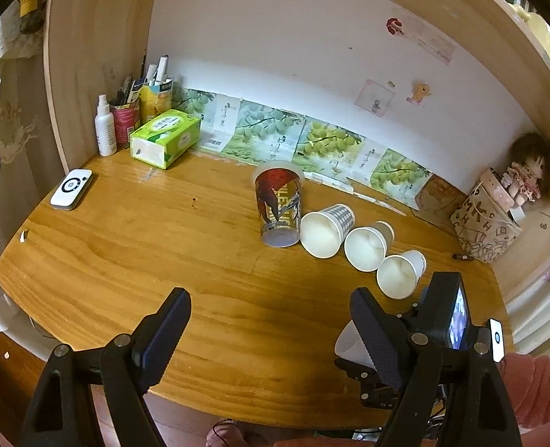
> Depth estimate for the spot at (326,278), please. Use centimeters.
roughly 33 centimetres
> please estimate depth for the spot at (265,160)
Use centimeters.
roughly 49 centimetres
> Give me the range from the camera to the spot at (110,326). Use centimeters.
roughly 21 centimetres
